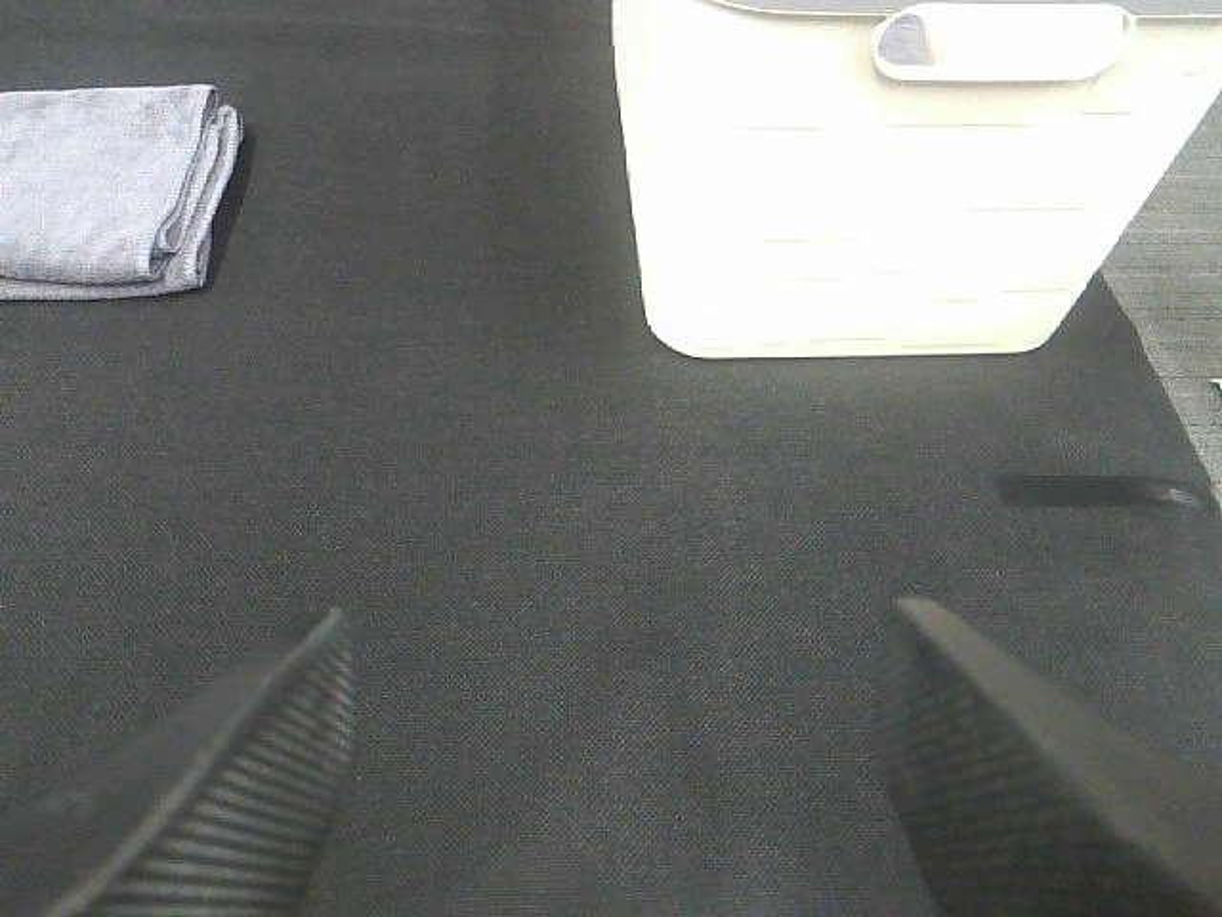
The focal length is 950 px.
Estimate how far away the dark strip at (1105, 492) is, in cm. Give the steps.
True size ≈ 9.6 cm
Edges: (997, 488), (1208, 497)
Apparent size = sqrt((1208 - 997)^2 + (497 - 488)^2) = 211 px
Depth = focal length * true size / apparent size = 950 * 9.6 / 211 = 43.2 cm
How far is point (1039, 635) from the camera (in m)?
0.395
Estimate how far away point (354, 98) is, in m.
0.623
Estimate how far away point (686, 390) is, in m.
0.475
